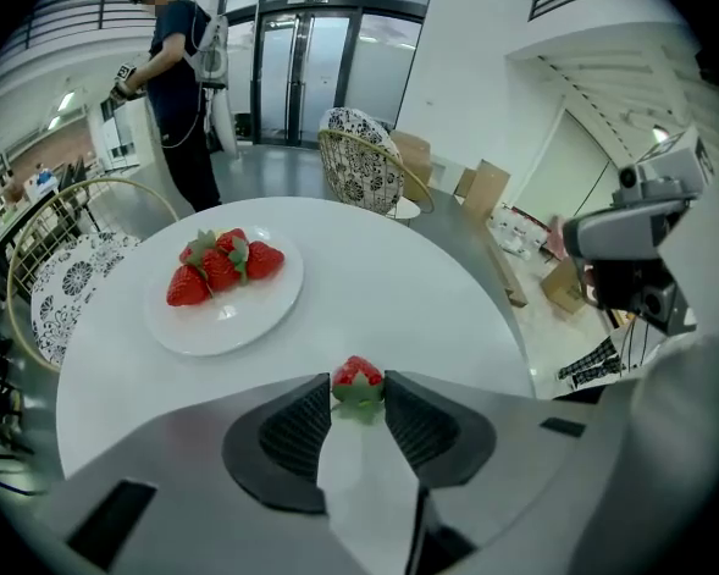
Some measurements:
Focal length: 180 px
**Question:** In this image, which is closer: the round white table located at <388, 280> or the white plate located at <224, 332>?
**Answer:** the white plate

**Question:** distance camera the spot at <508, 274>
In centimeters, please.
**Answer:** ~177.1 cm

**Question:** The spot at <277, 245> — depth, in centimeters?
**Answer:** ~17.8 cm

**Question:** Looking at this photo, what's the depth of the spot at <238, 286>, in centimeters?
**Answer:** ~13.8 cm

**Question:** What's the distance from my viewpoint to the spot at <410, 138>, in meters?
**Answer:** ~1.925 m

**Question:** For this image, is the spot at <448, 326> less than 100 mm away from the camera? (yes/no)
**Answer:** no

